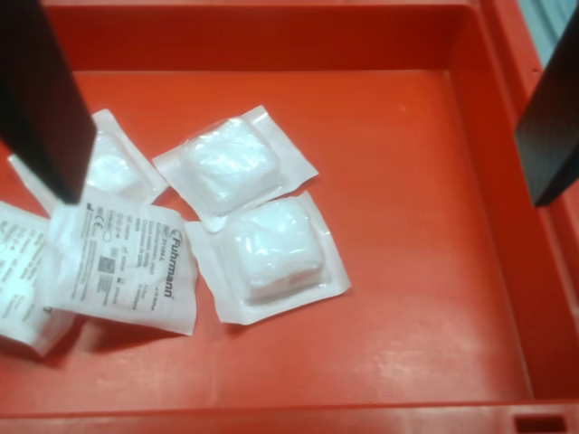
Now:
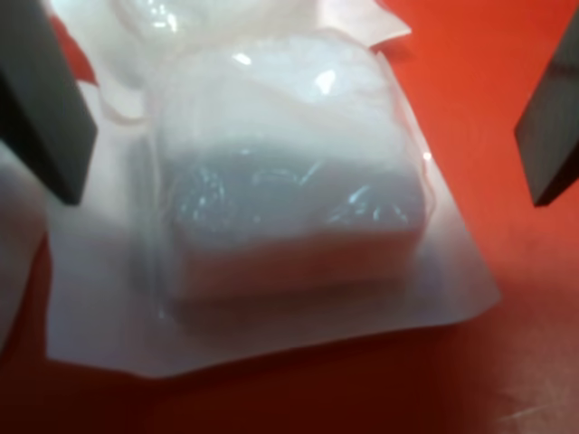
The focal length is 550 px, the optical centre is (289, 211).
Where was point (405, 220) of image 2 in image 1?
[316, 266]
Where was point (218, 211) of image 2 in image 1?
[259, 273]
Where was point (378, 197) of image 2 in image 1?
[306, 261]
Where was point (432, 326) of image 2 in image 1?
[331, 296]
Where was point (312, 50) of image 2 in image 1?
[280, 210]
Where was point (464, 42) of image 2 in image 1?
[341, 170]
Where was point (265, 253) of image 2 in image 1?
[274, 283]
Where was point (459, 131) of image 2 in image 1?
[339, 216]
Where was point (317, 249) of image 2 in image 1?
[289, 279]
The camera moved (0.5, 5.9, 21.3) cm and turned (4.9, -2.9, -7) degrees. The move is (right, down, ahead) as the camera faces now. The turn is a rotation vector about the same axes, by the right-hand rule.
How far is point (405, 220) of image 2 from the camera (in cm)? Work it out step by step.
Match in image 1: (316, 266)
Lens distortion: small
Without the rotation = (316, 266) rotated by (-4.9, 2.9, 7) degrees = (335, 319)
Parallax in y = 319 - 220 = 99 px
Pixels from centre = 319 - 211 = 108 px
Depth = (focal length * move down - pixels from centre * move ahead) / parallax = (550 * 5.9 - 108 * 21.3) / 99 = (3245 - 2300.4) / 99 = 944.6 / 99 = 9.5 cm
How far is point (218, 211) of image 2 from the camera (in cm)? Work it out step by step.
Match in image 1: (259, 273)
Lens distortion: small
Without the rotation = (259, 273) rotated by (-4.9, 2.9, 7) degrees = (276, 318)
Parallax in y = 318 - 211 = 107 px
Pixels from centre = 318 - 211 = 107 px
Depth = (focal length * move down - pixels from centre * move ahead) / parallax = (550 * 5.9 - 107 * 21.3) / 107 = (3245 - 2279.1) / 107 = 965.9 / 107 = 9.0 cm
